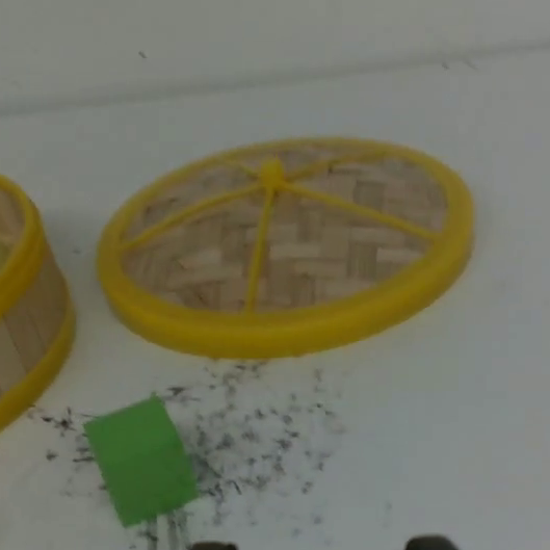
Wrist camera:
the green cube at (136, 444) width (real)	4 cm
